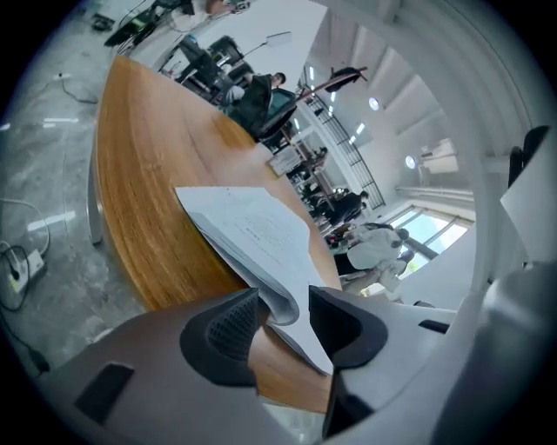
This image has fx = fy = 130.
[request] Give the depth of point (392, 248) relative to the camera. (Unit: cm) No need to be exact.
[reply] 155 centimetres
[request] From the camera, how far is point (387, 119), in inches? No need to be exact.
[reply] 138 inches
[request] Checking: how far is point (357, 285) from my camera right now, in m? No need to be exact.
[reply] 1.81 metres
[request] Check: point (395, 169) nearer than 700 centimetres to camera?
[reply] yes
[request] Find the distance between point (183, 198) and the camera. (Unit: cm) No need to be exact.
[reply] 12 centimetres
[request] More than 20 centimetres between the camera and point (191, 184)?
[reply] no
